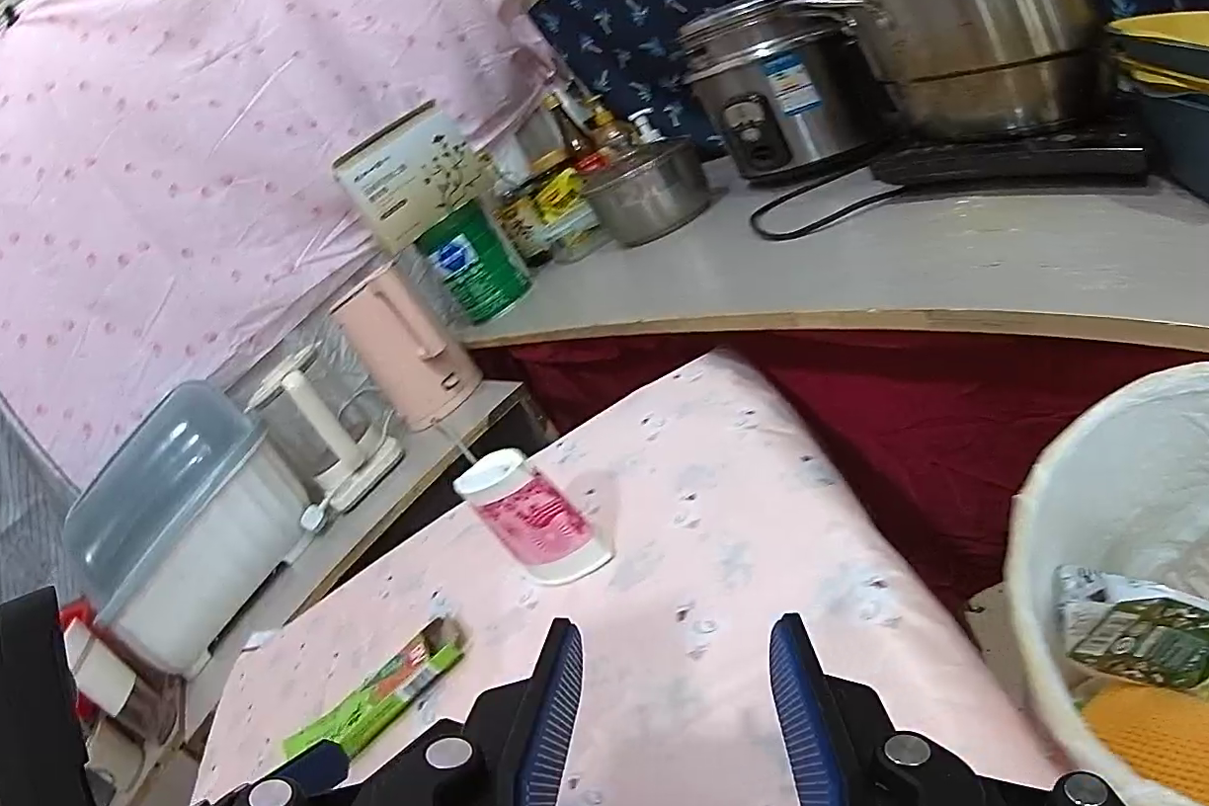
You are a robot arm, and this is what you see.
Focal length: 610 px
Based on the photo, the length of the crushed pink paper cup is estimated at ten centimetres.
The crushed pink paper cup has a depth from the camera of thirty-six centimetres.
